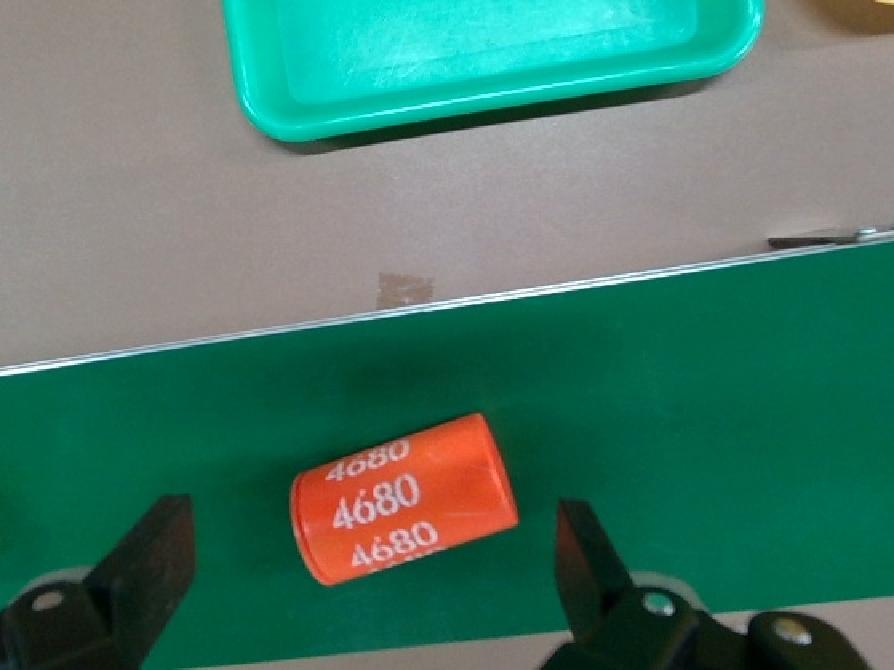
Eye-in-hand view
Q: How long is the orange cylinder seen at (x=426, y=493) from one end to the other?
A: Approx. 8.4 centimetres
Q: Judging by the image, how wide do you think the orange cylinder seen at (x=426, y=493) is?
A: Approx. 4.4 centimetres
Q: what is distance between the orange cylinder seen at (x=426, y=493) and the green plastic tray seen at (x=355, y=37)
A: Approx. 22.9 centimetres
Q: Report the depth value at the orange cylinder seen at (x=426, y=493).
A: Approx. 22.7 centimetres
